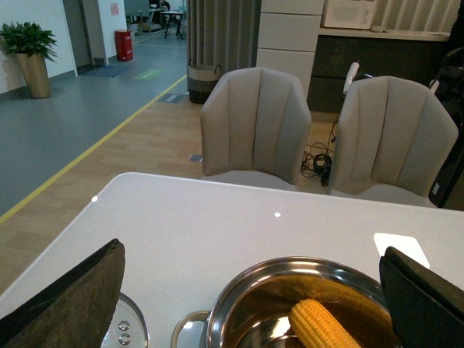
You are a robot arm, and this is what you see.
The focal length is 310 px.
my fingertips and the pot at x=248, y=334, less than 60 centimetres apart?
Yes
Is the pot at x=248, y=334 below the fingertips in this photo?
Yes.
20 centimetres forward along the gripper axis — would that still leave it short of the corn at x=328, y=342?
No
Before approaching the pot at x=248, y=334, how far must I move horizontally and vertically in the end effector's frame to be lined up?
It's 2.5 centimetres right and 28.5 centimetres down in the gripper's frame.
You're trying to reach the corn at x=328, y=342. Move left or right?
Easy: right.
